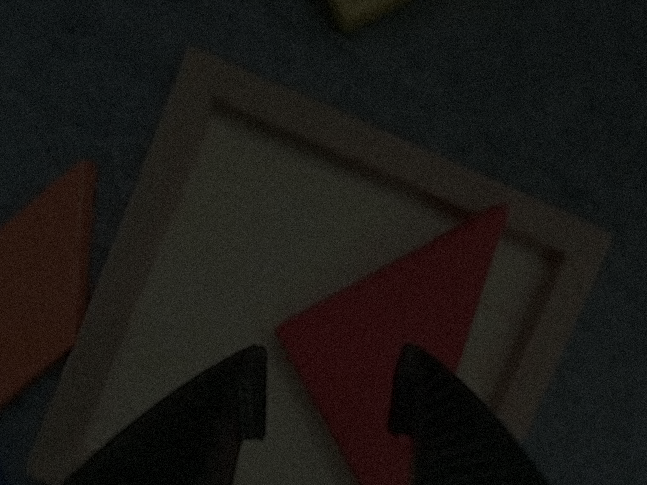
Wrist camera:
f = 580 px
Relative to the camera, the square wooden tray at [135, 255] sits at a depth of 15.2 centimetres.
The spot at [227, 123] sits 15.6 centimetres from the camera.
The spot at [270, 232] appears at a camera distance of 16.0 centimetres.
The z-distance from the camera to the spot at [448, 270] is 15.3 centimetres.
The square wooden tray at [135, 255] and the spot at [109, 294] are 1.2 centimetres apart.
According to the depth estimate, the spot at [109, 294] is 15.2 centimetres from the camera.
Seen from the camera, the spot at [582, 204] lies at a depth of 16.5 centimetres.
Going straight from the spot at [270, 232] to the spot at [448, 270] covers 4.9 centimetres.
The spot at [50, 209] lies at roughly 15.0 centimetres from the camera.
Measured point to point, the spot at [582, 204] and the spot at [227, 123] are 10.1 centimetres apart.
